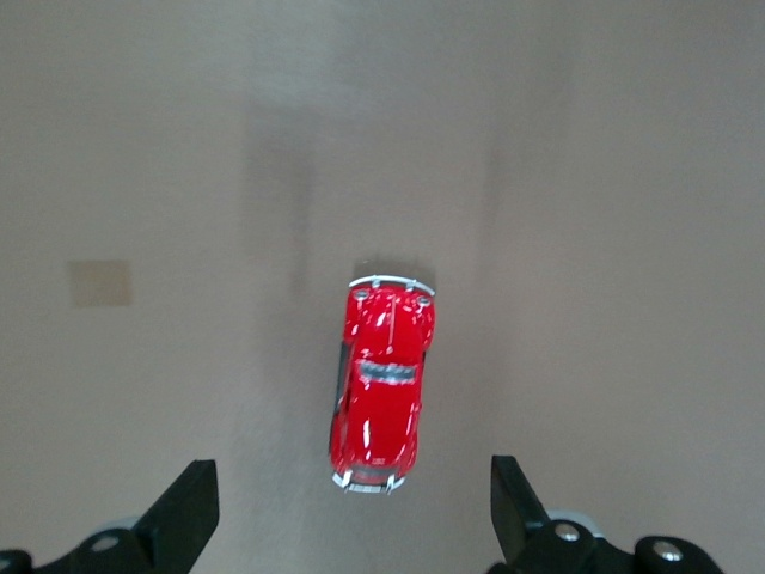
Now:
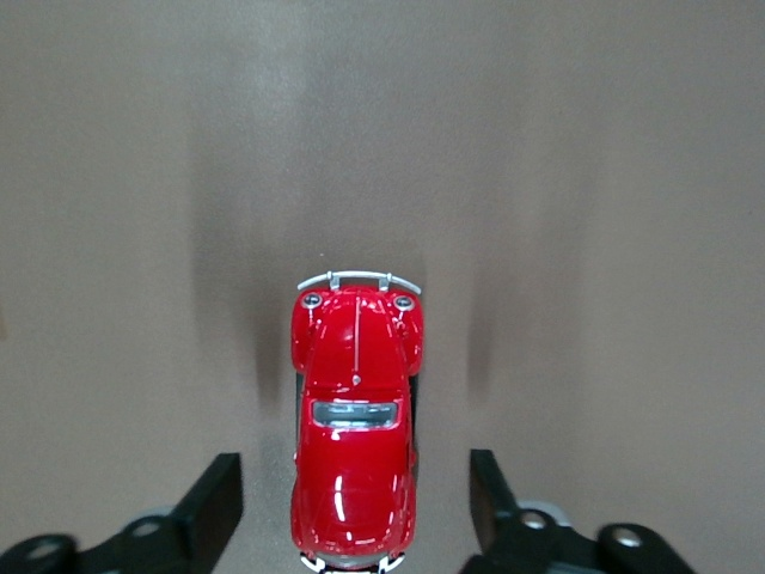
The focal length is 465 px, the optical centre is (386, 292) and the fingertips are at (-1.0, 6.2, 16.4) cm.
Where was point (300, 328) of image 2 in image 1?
[352, 313]
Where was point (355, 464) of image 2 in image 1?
[383, 407]
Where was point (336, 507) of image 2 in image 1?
[364, 437]
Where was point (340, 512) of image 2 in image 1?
[366, 441]
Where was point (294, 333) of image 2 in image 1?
[347, 316]
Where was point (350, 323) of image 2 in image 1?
[388, 312]
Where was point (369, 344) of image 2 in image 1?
[400, 328]
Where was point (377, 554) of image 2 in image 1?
[388, 470]
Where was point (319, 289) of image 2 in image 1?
[365, 287]
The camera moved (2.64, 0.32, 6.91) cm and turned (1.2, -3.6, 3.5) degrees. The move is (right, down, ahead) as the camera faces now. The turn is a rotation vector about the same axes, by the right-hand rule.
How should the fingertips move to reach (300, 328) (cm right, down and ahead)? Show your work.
Match in image 1: (352, 313)
Lens distortion: small
With the camera's turn undone = (352, 313) rotated by (-1.2, 3.6, -3.5) degrees = (383, 324)
Parallax in x = 383 - 300 = 83 px
Pixels from centre = 383 - 386 = -3 px
Depth = (focal length · move right - pixels from centre · move ahead) / parallax = (465 · 2.64 - (-3) · 6.91) / 83 = (1227.6 - (-20.73)) / 83 = 1248.33 / 83 = 15.0 cm
Right of the camera = (x - centre x) · depth / focal length = (300 - 386) · 15.0 / 465 = -2.8 cm
Down from the camera = (y - centre y) · depth / focal length = (328 - 292) · 15.0 / 465 = 1.2 cm
Offset = (right, down, depth) - fingertips = (-2.8, 1.2, 15.0) - (-1.0, 6.2, 16.4) = (-1.8, -5.0, -1.4) cm
Would closing now pinch that exact spot? no
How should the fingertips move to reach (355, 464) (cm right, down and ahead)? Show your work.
Match in image 1: (383, 407)
Lens distortion: small
With the camera's turn undone = (383, 407) rotated by (-1.2, 3.6, -3.5) degrees = (420, 417)
Parallax in x = 420 - 355 = 65 px
Pixels from centre = 420 - 386 = 34 px
Depth = (focal length · move right - pixels from centre · move ahead) / parallax = (465 · 2.64 - 34 · 6.91) / 65 = (1227.6 - 234.94) / 65 = 992.66 / 65 = 15.3 cm
Right of the camera = (x - centre x) · depth / focal length = (355 - 386) · 15.3 / 465 = -1.0 cm
Down from the camera = (y - centre y) · depth / focal length = (464 - 292) · 15.3 / 465 = 5.7 cm
Offset = (right, down, depth) - fingertips = (-1.0, 5.7, 15.3) - (-1.0, 6.2, 16.4) = (0.0, -0.5, -1.1) cm
Would closing now pinch that exact spot? yes
